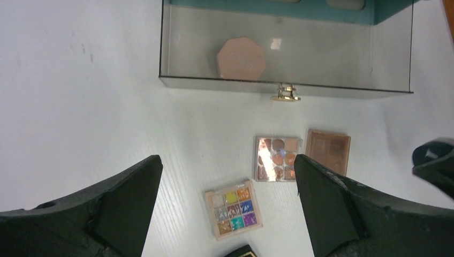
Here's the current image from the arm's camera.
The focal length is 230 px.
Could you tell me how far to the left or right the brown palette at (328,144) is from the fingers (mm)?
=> Right by 154 mm
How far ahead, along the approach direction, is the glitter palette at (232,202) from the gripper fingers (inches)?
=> 2.0 in
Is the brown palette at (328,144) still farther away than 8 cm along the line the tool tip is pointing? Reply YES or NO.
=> YES
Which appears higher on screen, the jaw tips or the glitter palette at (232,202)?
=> The jaw tips
